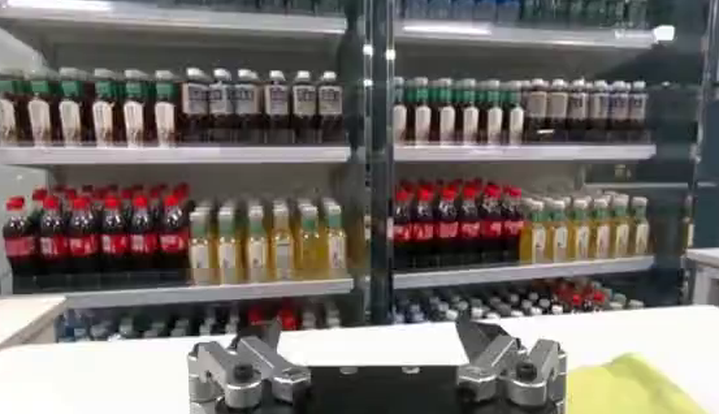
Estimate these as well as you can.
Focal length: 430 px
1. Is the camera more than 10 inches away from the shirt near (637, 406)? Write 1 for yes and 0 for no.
1
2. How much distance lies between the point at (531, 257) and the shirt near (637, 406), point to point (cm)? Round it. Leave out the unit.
91
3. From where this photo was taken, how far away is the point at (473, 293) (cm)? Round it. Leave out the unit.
150
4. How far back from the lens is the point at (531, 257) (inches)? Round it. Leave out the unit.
52
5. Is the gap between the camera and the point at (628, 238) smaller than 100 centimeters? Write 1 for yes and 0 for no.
0
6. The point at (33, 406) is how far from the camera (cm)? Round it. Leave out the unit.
45
